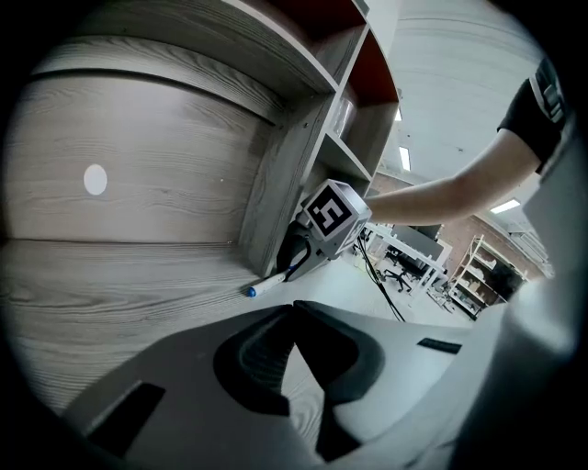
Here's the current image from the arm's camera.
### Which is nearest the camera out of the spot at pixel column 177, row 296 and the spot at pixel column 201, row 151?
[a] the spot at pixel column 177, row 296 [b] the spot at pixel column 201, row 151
a

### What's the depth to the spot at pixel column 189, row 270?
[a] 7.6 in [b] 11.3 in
a

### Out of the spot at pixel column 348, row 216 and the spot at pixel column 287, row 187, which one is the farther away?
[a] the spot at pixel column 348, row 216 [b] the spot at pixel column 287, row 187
b

